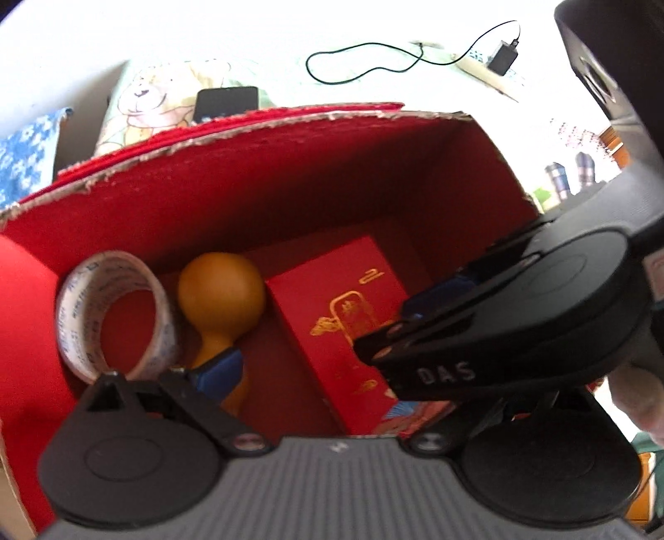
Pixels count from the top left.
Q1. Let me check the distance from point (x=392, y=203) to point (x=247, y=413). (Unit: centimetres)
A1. Estimated: 19.1cm.

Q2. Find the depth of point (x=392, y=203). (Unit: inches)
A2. I'd estimate 9.5in.

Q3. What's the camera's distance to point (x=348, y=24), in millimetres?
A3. 388mm from the camera.

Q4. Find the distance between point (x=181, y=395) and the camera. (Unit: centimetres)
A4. I'd say 7.5cm.

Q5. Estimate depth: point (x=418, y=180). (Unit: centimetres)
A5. The camera is 22.1cm from point (x=418, y=180).

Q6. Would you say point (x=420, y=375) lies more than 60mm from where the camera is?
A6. Yes.

